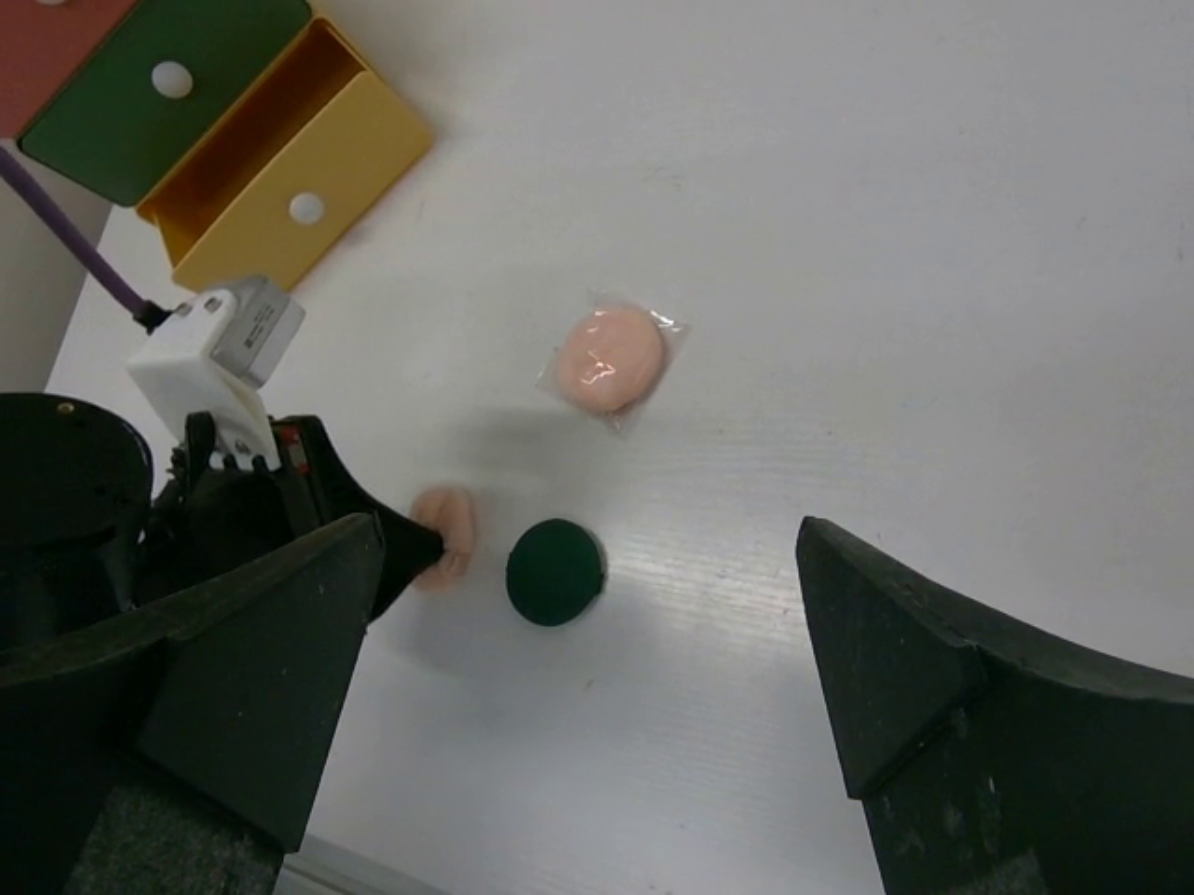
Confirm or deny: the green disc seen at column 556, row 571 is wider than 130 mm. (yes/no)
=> no
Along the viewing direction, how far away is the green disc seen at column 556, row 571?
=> 36.0 cm
